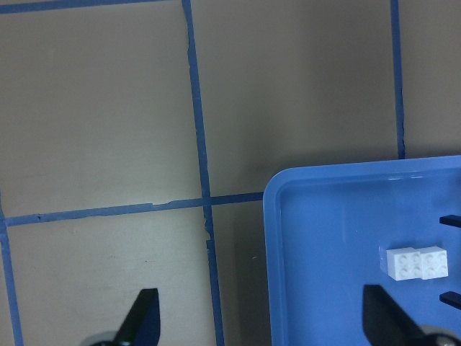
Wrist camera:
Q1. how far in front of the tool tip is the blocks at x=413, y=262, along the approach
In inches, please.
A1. Looks like 8.9 inches.

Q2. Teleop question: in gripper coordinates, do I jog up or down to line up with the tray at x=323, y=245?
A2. For pointing at the tray at x=323, y=245, the required vertical shift in gripper coordinates is down.

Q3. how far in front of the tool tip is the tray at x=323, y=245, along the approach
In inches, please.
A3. Looks like 9.5 inches.

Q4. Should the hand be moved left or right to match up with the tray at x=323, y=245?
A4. Right, I think.

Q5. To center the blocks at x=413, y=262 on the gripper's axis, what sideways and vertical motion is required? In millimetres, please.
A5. Move 198 millimetres to the right and 72 millimetres down.

